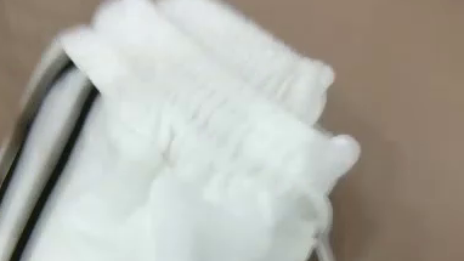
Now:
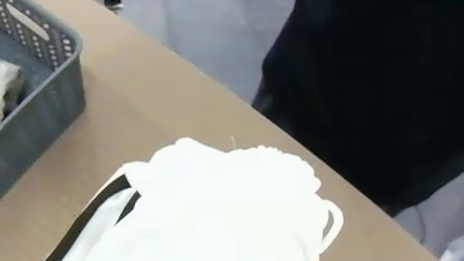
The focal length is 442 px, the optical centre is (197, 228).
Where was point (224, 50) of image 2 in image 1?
out of view
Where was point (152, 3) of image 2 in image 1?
out of view
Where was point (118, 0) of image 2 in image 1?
out of view
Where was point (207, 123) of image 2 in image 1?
out of view
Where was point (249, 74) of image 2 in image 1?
out of view
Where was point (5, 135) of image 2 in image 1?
out of view
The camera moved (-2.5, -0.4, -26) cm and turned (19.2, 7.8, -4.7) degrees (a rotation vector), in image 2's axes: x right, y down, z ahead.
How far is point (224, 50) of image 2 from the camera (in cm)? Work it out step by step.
Match in image 1: out of view, so can't triangulate
Depth by eye ~ 155.2 cm
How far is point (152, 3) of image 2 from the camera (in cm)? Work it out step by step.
Match in image 1: out of view, so can't triangulate
Depth by eye ~ 157.3 cm
